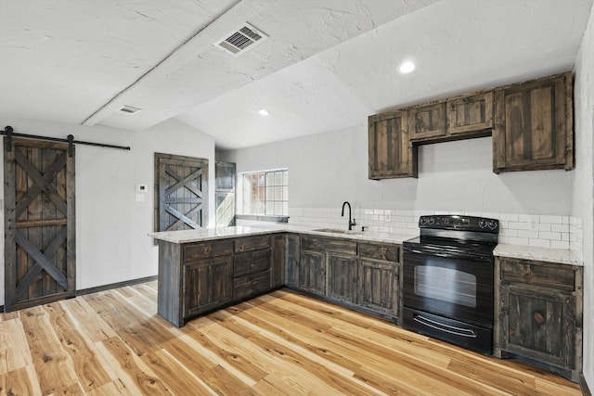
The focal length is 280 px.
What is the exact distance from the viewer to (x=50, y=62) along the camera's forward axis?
7.39 feet

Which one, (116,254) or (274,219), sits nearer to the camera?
(116,254)

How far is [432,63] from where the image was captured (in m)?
2.70

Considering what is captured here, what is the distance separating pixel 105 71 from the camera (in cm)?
246

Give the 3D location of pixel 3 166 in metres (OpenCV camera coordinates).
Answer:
(-3.52, -0.38, 3.42)

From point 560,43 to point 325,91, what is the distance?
7.14ft

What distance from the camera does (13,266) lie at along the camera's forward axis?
11.4 feet

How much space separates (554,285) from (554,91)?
5.36 ft

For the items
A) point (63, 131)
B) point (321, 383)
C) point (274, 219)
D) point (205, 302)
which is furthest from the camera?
point (274, 219)

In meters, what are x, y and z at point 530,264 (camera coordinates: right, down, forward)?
(1.87, 0.54, 2.29)

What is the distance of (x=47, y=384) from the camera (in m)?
2.06

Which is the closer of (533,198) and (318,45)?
(318,45)

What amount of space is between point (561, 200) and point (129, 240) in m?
5.42

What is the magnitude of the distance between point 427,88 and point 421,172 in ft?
3.29

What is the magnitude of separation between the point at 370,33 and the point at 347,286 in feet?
8.78

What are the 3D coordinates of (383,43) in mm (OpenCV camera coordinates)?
(788, -1407, 2586)

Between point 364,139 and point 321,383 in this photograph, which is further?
point 364,139

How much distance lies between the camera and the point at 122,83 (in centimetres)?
271

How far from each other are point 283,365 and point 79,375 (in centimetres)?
155

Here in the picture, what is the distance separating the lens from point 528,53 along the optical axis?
93.0 inches

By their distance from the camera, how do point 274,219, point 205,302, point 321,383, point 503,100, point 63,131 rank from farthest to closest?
point 274,219
point 63,131
point 205,302
point 503,100
point 321,383

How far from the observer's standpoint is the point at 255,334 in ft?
9.21

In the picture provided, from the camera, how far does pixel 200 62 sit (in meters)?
2.38
